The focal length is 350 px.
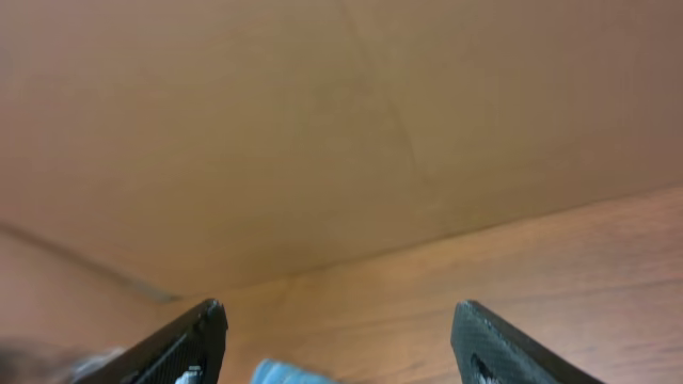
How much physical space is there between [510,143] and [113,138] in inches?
26.34

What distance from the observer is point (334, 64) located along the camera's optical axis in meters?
0.48

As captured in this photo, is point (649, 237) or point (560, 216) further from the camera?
point (560, 216)

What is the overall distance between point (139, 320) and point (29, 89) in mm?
749

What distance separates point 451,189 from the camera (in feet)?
2.08

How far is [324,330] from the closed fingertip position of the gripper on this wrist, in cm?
70.0

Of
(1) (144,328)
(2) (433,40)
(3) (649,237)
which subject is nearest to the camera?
(2) (433,40)

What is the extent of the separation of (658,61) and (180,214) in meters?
0.84

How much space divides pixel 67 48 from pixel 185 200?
320 mm

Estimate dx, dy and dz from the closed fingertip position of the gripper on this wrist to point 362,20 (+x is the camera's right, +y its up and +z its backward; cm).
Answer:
(3.0, 24.8, -33.9)

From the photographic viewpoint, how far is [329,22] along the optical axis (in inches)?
17.21

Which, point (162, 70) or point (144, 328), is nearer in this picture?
point (162, 70)

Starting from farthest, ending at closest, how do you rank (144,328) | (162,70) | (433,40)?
(144,328)
(162,70)
(433,40)

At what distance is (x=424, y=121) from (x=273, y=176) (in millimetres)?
285

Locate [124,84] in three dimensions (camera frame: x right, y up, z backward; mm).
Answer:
(-323, 160, -518)

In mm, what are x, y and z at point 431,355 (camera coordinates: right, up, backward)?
(162, -287, -599)

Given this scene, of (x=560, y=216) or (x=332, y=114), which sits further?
(x=560, y=216)

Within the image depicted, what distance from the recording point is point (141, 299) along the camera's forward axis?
41.54 inches

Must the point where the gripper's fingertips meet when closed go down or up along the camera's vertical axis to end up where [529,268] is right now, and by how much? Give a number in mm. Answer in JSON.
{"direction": "down", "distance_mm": 104}

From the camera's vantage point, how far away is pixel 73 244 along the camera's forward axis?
86.1 cm

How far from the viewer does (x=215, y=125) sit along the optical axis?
56.5 centimetres

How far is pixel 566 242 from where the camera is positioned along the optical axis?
0.61m

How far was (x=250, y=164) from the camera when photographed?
2.050 ft

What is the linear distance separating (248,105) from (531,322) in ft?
1.87

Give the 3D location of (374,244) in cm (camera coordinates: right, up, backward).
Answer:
(8.0, -12.1, -77.5)

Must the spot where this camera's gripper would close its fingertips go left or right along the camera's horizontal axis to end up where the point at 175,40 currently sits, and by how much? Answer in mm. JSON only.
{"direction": "left", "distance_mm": 218}

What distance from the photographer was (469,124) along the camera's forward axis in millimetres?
535
